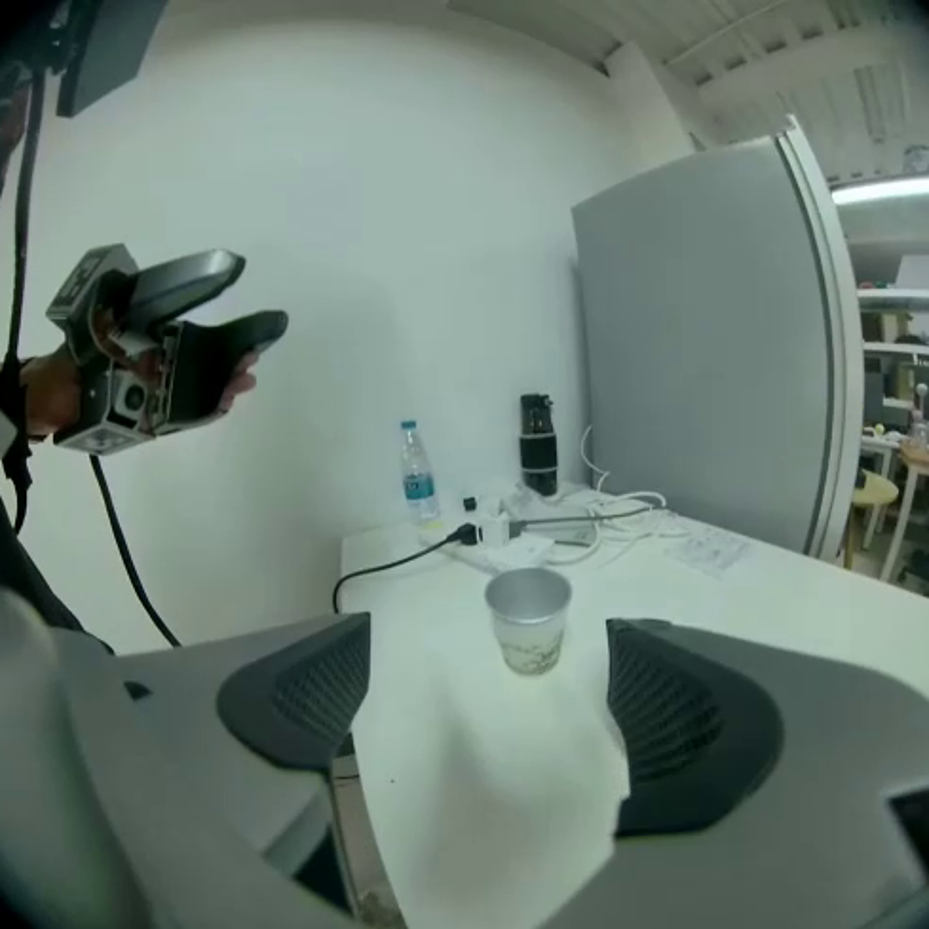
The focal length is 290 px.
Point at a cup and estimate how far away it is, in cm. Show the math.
Pixel: (529, 599)
Edge pixels: (528, 568), (528, 673)
Span in the image = 673 - 568 = 105 px
True span ~ 9.6 cm
Distance from the camera = focal length * true span / span in the image = 290 * 9.6 / 105 = 26.5 cm
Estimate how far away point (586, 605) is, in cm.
32.3
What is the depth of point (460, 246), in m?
0.562
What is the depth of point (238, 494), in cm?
47.6
